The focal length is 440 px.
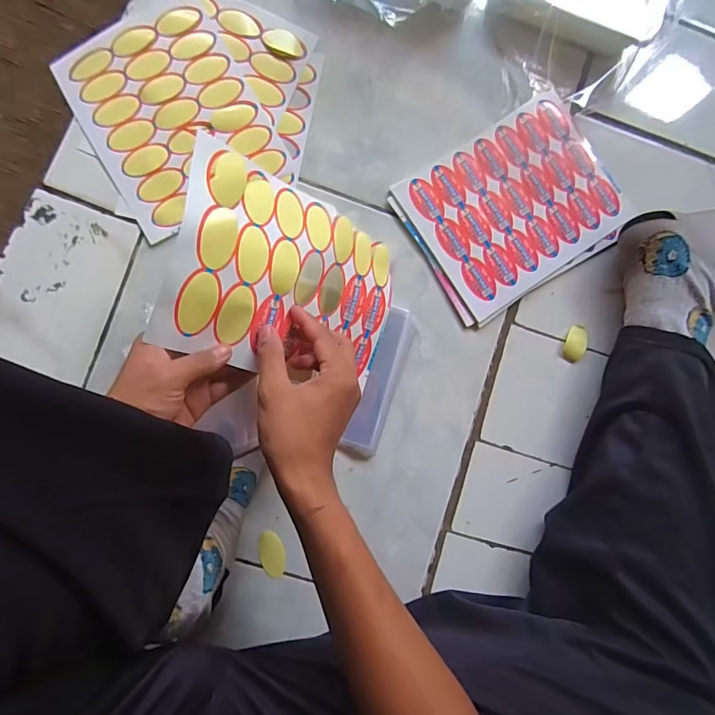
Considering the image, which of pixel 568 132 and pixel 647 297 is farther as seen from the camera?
pixel 568 132

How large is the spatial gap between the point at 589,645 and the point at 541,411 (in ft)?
0.73

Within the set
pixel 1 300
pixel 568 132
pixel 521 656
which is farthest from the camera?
pixel 568 132

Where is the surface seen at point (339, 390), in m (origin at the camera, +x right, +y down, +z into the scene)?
(-0.014, 0.025, 0.332)

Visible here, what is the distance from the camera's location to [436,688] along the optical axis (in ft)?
0.96

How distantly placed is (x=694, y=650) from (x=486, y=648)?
6.46 inches

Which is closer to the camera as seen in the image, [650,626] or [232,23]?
[650,626]

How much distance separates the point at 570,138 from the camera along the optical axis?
51.0 cm

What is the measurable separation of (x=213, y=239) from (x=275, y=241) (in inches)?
2.23

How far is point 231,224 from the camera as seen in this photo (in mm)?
327

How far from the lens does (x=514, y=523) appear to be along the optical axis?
0.48m

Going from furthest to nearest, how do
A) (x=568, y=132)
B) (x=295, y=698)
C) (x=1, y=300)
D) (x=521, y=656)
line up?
1. (x=568, y=132)
2. (x=1, y=300)
3. (x=521, y=656)
4. (x=295, y=698)

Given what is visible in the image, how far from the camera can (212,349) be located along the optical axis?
33.9 cm

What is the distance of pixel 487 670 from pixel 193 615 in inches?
10.22

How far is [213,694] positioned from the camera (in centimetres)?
32.2

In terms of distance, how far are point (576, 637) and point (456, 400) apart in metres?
0.24

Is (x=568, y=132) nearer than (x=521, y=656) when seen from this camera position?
No

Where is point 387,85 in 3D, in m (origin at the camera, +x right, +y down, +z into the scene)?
(0.034, -0.310, 0.498)

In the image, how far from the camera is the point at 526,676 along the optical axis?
374 millimetres

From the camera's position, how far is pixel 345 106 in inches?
19.33

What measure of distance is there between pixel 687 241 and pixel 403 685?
1.578 feet

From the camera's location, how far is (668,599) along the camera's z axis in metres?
0.37

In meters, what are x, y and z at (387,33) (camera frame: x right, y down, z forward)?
(0.034, -0.375, 0.504)
